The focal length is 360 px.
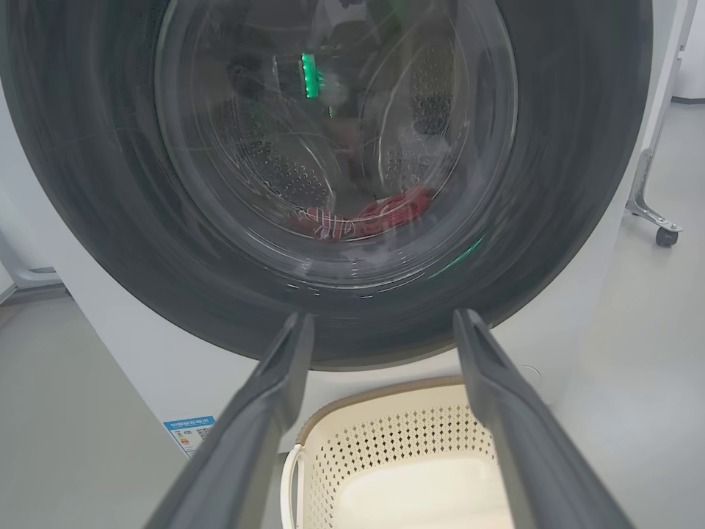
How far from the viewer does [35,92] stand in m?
0.23

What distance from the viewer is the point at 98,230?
280 millimetres

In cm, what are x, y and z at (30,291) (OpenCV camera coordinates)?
(-84.1, 7.0, 96.8)

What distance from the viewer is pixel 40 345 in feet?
2.58

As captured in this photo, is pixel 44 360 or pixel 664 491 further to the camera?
pixel 44 360

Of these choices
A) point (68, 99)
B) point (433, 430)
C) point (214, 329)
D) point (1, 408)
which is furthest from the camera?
point (1, 408)

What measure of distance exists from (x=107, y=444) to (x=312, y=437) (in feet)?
1.23

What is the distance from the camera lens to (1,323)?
868mm

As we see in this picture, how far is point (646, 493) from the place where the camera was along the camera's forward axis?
1.344ft

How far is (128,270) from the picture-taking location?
0.30m

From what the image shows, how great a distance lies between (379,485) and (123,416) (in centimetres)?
43.8

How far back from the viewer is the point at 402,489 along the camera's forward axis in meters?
0.46

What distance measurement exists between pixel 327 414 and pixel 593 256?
13.48 inches

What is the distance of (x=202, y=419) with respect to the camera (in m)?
0.44

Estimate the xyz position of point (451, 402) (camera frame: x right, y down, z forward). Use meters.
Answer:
(0.123, 0.171, 0.443)

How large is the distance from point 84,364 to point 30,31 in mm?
693

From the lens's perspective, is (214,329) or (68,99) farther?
(214,329)

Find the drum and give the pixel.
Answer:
(275, 173)
